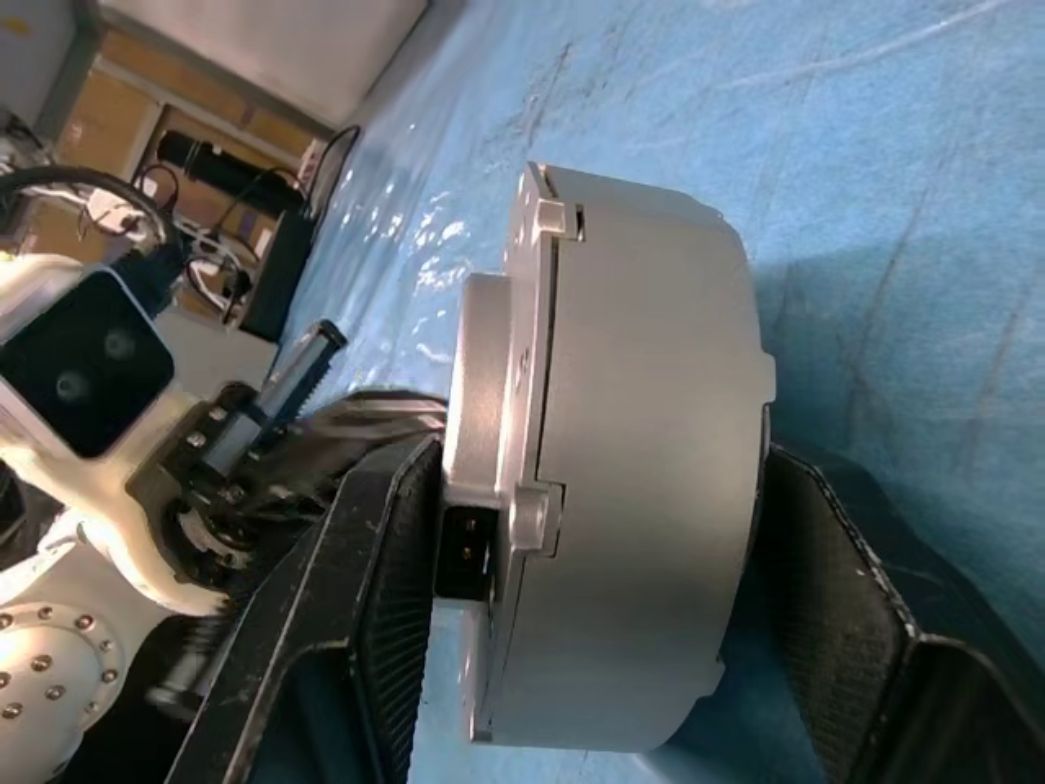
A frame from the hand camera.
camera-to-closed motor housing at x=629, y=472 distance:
75 mm
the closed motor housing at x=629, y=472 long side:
86 mm
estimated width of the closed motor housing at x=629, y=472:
41 mm
